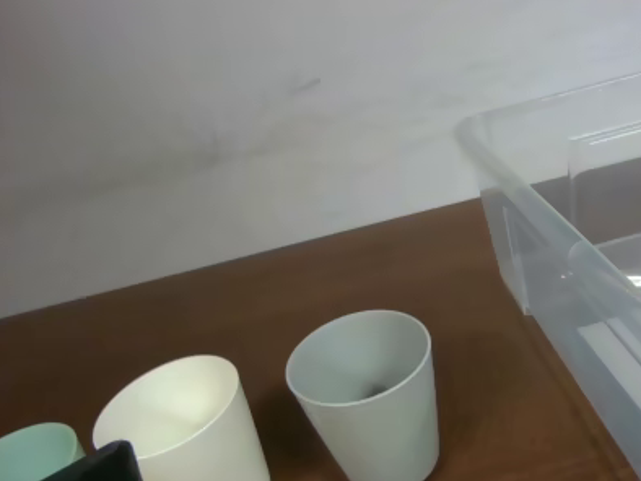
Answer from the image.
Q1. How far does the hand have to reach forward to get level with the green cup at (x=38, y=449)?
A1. I'd say 5.7 inches.

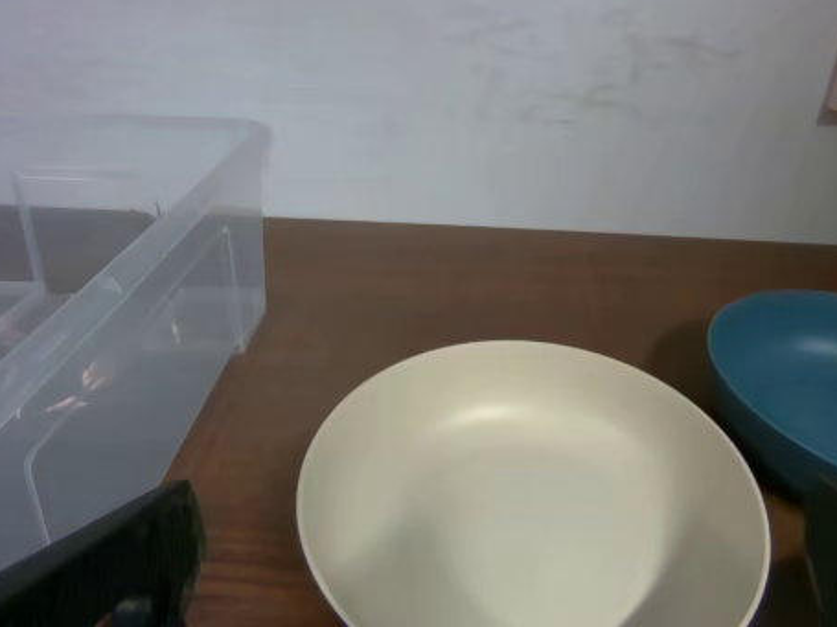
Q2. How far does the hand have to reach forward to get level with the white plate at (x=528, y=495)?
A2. I'd say 6.7 inches.

